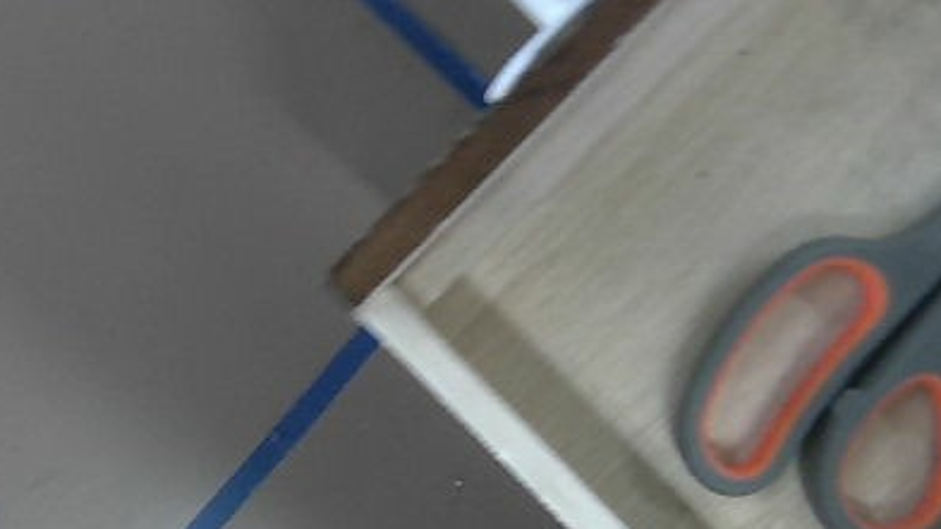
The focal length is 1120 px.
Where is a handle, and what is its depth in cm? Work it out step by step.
Position in the image: (836, 293)
Endpoints: (774, 265), (872, 350)
Apparent span = √((872 − 774)² + (350 − 265)²) = 130 px
Real span ≈ 3.7 cm
Distance from the camera = focal length × real span ÷ apparent span = 1120 × 3.7 ÷ 130 = 31.9 cm
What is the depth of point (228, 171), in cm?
37.1
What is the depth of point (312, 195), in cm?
37.4
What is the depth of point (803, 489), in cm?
32.4
